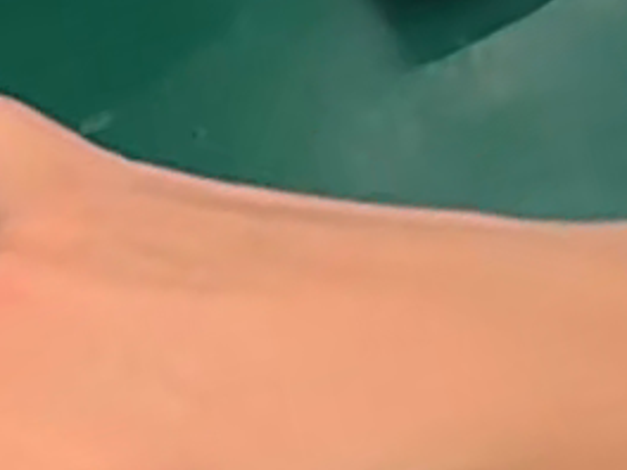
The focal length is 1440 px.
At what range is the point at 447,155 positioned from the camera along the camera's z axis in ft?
1.185

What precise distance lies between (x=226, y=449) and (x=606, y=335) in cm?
4.4

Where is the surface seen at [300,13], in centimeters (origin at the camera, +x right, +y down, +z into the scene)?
(-0.3, -5.7, 37.1)

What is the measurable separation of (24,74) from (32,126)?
0.522ft

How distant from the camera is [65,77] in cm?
35.5

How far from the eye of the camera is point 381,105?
1.183ft

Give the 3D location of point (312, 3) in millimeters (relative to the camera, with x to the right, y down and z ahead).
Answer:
(0, -60, 373)

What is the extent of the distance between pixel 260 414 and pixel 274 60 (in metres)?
0.229

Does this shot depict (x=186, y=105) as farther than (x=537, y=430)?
Yes

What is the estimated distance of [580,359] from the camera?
0.154 metres

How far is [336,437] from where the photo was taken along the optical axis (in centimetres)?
14.2

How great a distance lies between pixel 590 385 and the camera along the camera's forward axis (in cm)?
15.2

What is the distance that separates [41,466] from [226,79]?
230 mm

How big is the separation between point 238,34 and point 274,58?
12mm

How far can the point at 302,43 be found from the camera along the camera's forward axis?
367mm

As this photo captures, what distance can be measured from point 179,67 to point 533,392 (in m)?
0.226

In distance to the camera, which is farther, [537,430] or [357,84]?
[357,84]

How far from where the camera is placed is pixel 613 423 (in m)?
0.150

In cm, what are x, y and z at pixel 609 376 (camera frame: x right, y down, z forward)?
(3.0, 1.4, 15.4)

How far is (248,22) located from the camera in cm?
36.9
